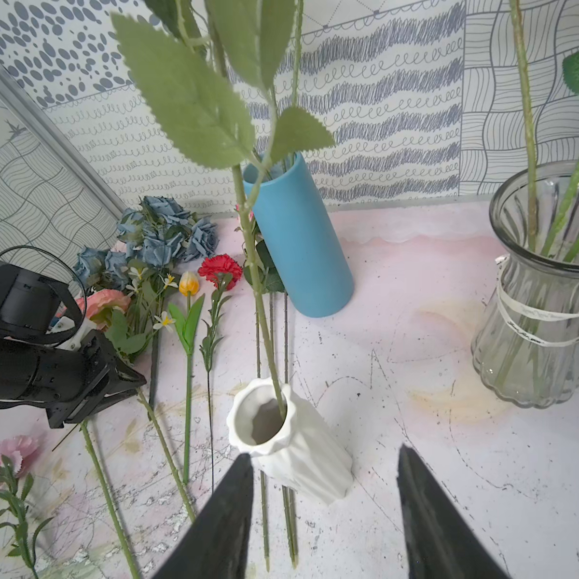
- If the green stem at (118, 529) slid straight away from the gripper, which way would it move across this image, right or left?
- Left.
- Answer true or false: the white vase at (302, 457) is to the left of the green stem at (118, 529).
- False.
- If both were the same real size, which would look bigger in the photo: the green stem at (118, 529) or the white vase at (302, 457)?
- The white vase.
